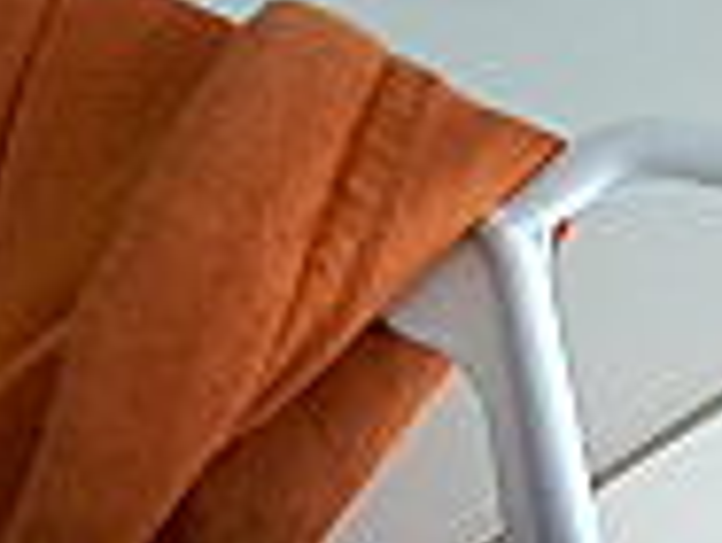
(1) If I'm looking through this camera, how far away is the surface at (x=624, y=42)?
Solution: Roughly 28.3 cm from the viewpoint.
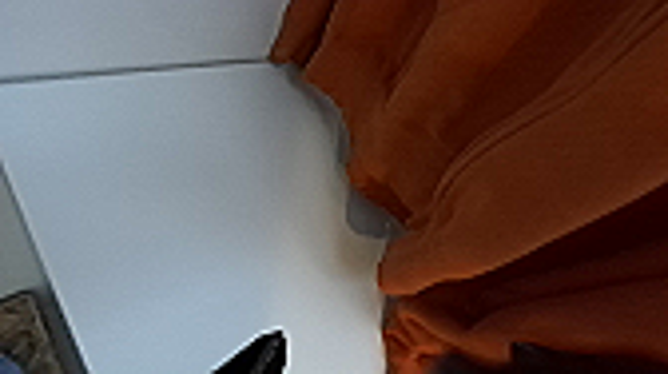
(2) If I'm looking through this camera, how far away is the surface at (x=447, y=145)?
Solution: Roughly 29.4 cm from the viewpoint.
